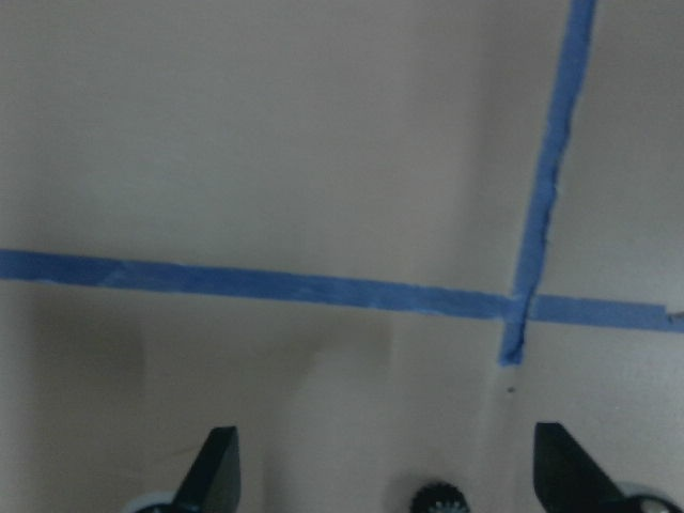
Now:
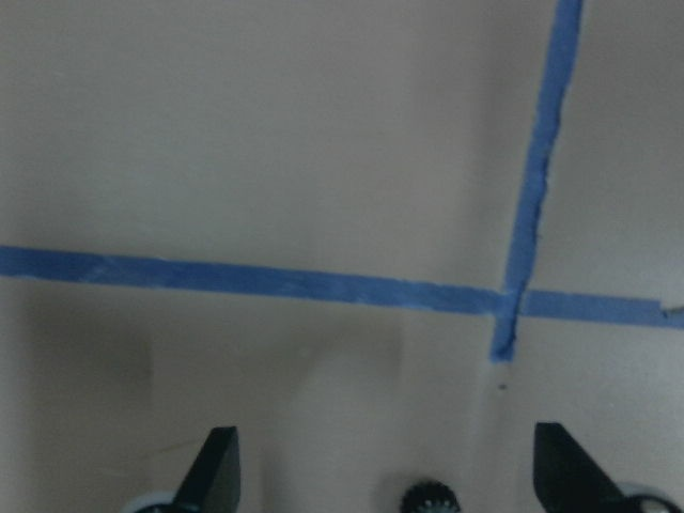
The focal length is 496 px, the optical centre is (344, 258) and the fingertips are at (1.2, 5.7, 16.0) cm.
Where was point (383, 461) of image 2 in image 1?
[394, 463]
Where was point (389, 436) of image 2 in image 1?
[400, 439]
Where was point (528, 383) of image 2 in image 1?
[536, 386]
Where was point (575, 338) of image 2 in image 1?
[582, 342]
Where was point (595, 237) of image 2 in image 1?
[603, 244]
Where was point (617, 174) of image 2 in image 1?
[625, 185]
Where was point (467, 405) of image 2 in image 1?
[476, 408]
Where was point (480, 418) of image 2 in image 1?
[489, 420]
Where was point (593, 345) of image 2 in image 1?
[600, 349]
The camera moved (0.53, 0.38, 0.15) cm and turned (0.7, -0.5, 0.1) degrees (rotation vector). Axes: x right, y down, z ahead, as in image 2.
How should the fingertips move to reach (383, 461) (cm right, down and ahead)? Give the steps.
In image 1: (394, 463)
Lens distortion: small
Without the rotation = (394, 463) rotated by (-0.7, 0.5, -0.1) degrees = (399, 470)
Parallax in x = 399 - 383 = 16 px
Pixels from centre = 399 - 344 = 55 px
Depth = (focal length * move right - pixels from centre * move ahead) / parallax = (496 * 0.53 - 55 * 0.15) / 16 = (262.88 - 8.25) / 16 = 254.63 / 16 = 15.9 cm
Right of the camera = (x - centre x) * depth / focal length = (383 - 344) * 15.9 / 496 = 1.3 cm
Down from the camera = (y - centre y) * depth / focal length = (461 - 258) * 15.9 / 496 = 6.5 cm
Offset = (right, down, depth) - fingertips = (1.3, 6.5, 15.9) - (1.2, 5.7, 16.0) = (0.1, 0.8, -0.1) cm
Is that point where the fingertips would close? yes
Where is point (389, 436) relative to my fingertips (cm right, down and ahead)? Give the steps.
In image 1: (400, 439)
Lens distortion: small
Without the rotation = (400, 439) rotated by (-0.7, 0.5, -0.1) degrees = (405, 446)
Parallax in x = 405 - 389 = 16 px
Pixels from centre = 405 - 344 = 61 px
Depth = (focal length * move right - pixels from centre * move ahead) / parallax = (496 * 0.53 - 61 * 0.15) / 16 = (262.88 - 9.15) / 16 = 253.73 / 16 = 15.9 cm
Right of the camera = (x - centre x) * depth / focal length = (389 - 344) * 15.9 / 496 = 1.4 cm
Down from the camera = (y - centre y) * depth / focal length = (436 - 258) * 15.9 / 496 = 5.7 cm
Offset = (right, down, depth) - fingertips = (1.4, 5.7, 15.9) - (1.2, 5.7, 16.0) = (0.2, 0.0, -0.1) cm
Is that point where the fingertips would close? yes
